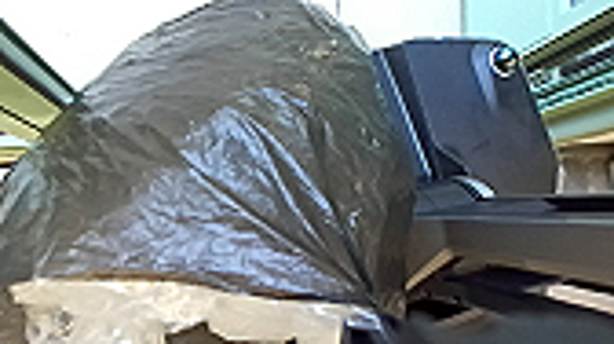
How far into the scene is pixel 436,78, counting from the camera?
Answer:
approx. 53.7 cm
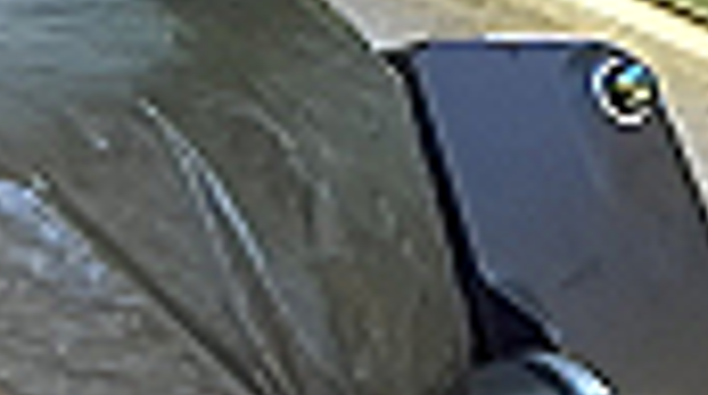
How far into the scene is pixel 670,193, counting from the camera?
Answer:
approx. 64.2 cm
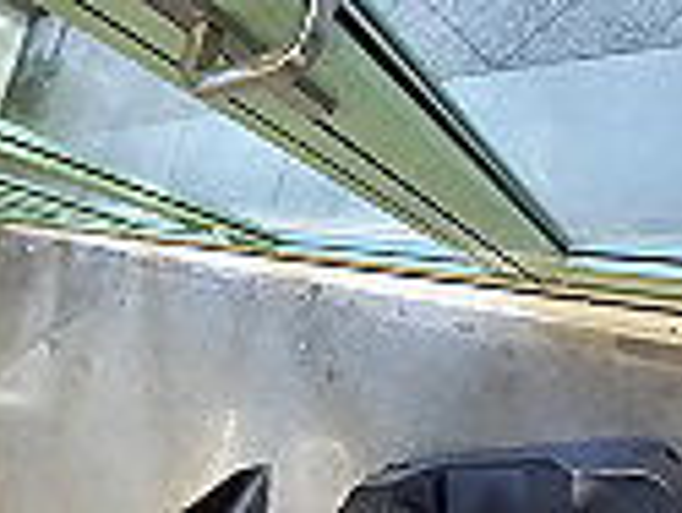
How far into the scene is pixel 30,302, counting from the camera?
Answer:
approx. 282.5 cm
